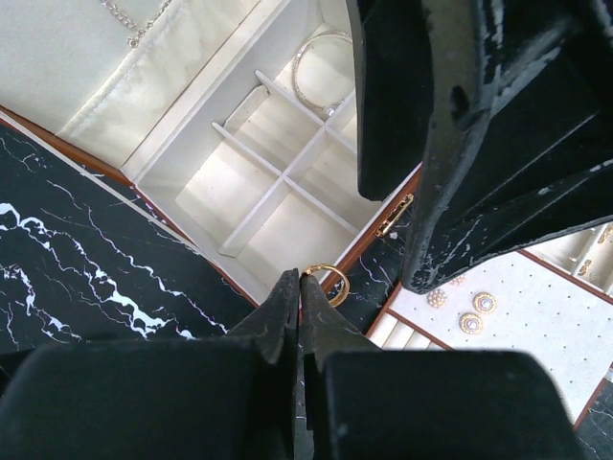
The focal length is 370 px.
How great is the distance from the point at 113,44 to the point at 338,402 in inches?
11.44

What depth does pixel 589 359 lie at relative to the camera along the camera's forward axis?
26.1 cm

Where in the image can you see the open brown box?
(246, 270)

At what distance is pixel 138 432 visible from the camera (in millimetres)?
29

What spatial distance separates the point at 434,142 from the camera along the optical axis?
0.280 ft

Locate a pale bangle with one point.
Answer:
(320, 70)

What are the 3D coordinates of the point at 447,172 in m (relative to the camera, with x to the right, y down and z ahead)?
(0.032, -0.014, 0.084)

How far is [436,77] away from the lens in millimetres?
73

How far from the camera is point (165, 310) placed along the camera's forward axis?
1.133ft

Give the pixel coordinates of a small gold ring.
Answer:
(329, 285)

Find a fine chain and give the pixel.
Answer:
(126, 22)

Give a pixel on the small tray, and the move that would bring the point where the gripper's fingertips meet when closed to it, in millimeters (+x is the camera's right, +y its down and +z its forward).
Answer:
(537, 316), offset (170, 42, 122)

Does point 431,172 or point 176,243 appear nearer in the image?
point 431,172

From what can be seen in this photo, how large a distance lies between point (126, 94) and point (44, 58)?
0.053 m

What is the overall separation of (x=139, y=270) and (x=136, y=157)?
0.113 metres

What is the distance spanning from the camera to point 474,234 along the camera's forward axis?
11.1 centimetres

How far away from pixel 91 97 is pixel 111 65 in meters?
0.026

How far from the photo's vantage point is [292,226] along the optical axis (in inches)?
12.94

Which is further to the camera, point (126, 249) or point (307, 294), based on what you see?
point (126, 249)

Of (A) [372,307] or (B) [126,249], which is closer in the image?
(A) [372,307]

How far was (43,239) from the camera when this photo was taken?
377 millimetres

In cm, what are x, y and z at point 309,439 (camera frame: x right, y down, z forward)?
(0.0, 4.0, 7.1)
